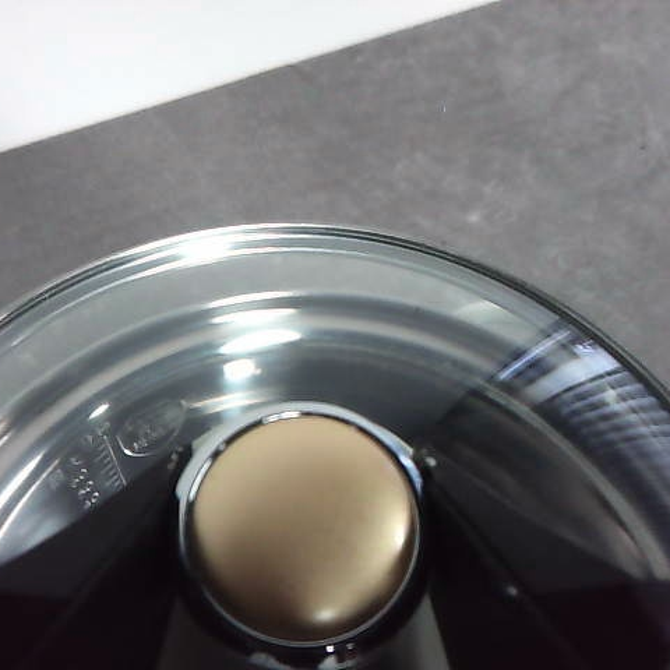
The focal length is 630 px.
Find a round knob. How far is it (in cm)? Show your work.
Position in the image: (304, 529)
Edge pixels: (282, 418), (326, 639)
Apparent size = √((326 - 282)² + (639 - 418)²) = 225 px
Actual size ≈ 3.4 cm
Depth = focal length × actual size / apparent size = 630 × 3.4 / 225 = 9.5 cm
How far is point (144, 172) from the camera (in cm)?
52.0
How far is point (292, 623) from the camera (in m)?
0.09
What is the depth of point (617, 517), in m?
0.15
